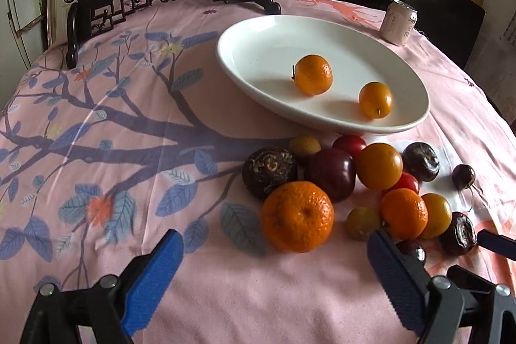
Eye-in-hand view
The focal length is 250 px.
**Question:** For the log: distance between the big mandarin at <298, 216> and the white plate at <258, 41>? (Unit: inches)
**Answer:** 9.9 in

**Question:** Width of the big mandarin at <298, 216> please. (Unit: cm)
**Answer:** 4.6 cm

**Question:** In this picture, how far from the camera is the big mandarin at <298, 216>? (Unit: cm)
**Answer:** 13.9 cm

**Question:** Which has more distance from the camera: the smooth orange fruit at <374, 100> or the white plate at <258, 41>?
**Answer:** the white plate

